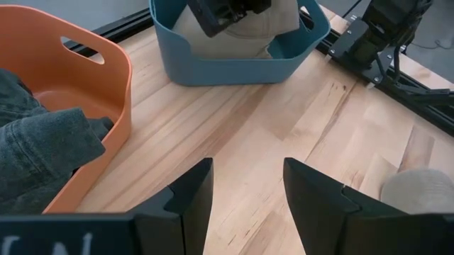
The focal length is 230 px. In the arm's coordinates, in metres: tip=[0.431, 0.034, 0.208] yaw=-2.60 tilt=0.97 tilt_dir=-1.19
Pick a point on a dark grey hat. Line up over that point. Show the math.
Dark grey hat: pixel (42, 142)
Where the gripper would land: (199, 241)
Error right in the picture ≈ -0.147 m
Error up in the picture ≈ 0.054 m
Picture right, in the arm's axes = (cos(yaw), sin(yaw)) = (cos(-2.60), sin(-2.60)) = (-0.857, -0.516)
Picture up, in the arm's axes = (-sin(yaw), cos(yaw)) = (0.516, -0.857)
Move = error right × picture right + error up × picture up = -0.147 × (-0.857, -0.516) + 0.054 × (0.516, -0.857) = (0.154, 0.030) m
New position = tip + move = (0.431, 0.034) + (0.154, 0.030) = (0.585, 0.064) m
Length of the move = √(0.154² + 0.030²) = 0.157 m
Lined up to begin with (within 0.02 m)? 0.157 ≥ 0.02, so no
